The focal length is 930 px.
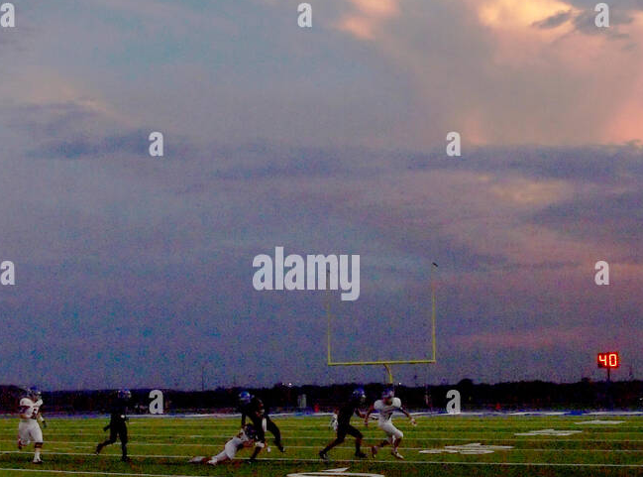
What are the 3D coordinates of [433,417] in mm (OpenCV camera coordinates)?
(5385, 8589, 44478)

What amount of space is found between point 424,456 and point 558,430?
11.3 m

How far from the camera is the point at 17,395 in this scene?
71.8 metres

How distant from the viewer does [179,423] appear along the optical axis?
41.0m

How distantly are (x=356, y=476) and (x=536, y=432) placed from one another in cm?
1468

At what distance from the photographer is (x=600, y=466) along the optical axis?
55.3 ft

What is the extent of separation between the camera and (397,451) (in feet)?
66.0

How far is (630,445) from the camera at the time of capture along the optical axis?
22.1 meters

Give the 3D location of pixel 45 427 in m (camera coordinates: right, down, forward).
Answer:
(-11.47, 7.85, 38.08)

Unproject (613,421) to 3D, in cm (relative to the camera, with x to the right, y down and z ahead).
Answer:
(1119, 703, 3552)

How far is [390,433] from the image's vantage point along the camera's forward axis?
747 inches

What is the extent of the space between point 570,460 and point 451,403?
37.8 metres

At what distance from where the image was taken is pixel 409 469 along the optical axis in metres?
16.7

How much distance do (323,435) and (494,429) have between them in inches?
254

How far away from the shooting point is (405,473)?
1595cm

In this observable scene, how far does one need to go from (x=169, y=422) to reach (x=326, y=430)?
1347 cm

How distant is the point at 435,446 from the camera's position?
74.2 ft

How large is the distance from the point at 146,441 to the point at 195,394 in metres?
36.0
